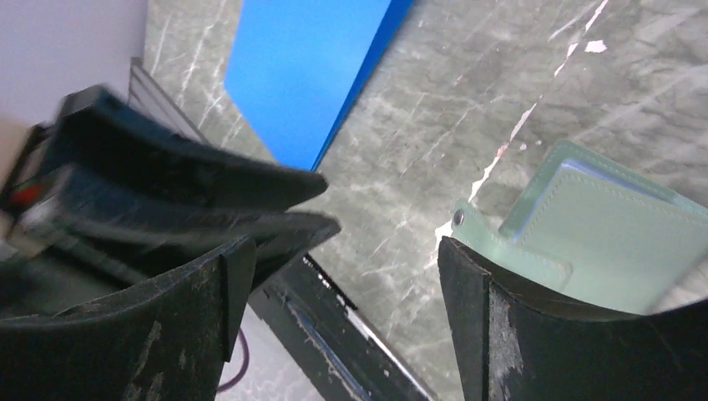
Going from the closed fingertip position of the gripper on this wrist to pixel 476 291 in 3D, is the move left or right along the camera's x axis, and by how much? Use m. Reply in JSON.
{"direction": "right", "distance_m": 0.038}

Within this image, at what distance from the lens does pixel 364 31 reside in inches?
9.75

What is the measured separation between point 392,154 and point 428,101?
1.87 inches

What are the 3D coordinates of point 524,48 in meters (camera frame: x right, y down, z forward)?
(0.093, -0.084, 0.203)

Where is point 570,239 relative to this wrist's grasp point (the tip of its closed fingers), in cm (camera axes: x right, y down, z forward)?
(10.6, 0.1, 2.3)

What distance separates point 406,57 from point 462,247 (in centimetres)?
17.3

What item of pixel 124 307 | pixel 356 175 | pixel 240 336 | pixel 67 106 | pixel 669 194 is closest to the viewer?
pixel 124 307

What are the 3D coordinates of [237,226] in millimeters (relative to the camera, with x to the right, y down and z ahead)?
(-54, 12, 159)

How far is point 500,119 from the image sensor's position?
8.59 inches

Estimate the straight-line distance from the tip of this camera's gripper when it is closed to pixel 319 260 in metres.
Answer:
0.206

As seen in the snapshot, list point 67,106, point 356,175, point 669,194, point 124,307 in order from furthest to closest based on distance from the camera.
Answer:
point 356,175
point 669,194
point 67,106
point 124,307

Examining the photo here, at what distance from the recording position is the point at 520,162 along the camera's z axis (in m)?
0.215

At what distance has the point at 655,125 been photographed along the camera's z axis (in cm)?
17.3

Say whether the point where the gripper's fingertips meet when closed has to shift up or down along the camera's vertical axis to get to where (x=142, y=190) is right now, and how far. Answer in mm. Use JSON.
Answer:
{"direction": "up", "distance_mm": 23}

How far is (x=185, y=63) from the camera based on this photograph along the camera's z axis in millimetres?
446

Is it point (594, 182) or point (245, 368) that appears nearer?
point (594, 182)

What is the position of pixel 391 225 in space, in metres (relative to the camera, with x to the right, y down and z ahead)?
(0.025, 0.021, 0.285)

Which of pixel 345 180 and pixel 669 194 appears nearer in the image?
pixel 669 194

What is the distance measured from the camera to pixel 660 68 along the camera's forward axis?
0.551 feet

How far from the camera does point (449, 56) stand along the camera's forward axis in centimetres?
23.2

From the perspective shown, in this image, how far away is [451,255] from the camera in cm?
12.9

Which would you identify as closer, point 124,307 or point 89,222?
point 124,307

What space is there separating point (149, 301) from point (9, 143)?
114 millimetres

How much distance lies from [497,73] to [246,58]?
0.245 metres

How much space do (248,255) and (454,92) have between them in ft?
0.545

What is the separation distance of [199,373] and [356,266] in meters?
0.223

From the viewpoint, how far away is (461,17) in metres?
0.222
